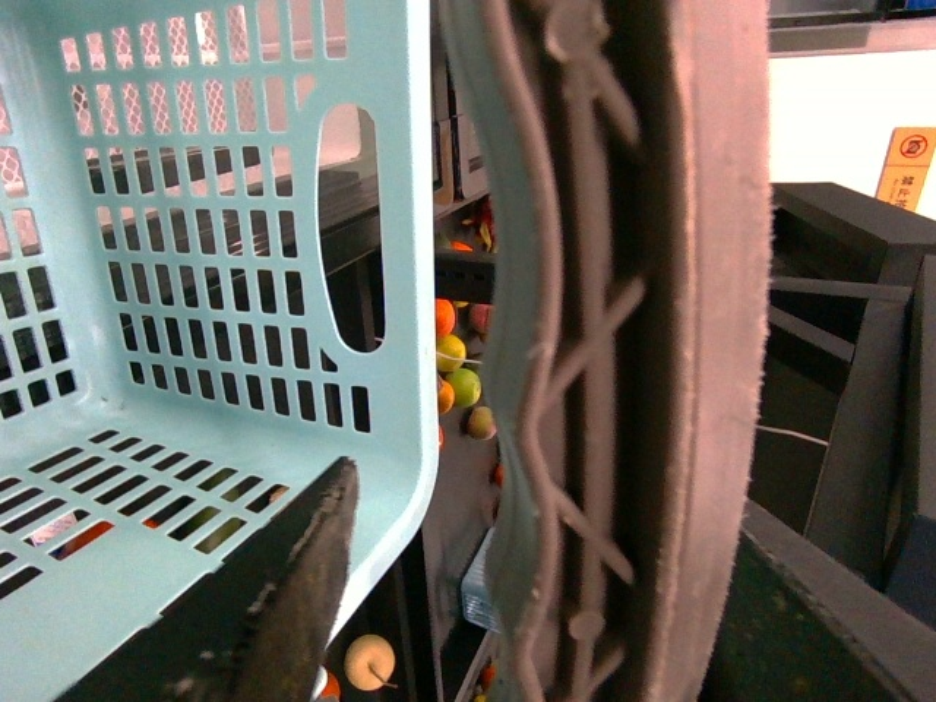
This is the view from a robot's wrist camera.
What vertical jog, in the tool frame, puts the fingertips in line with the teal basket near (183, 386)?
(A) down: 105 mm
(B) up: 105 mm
(A)

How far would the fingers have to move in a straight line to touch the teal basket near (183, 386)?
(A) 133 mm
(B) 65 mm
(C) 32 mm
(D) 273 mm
(D)

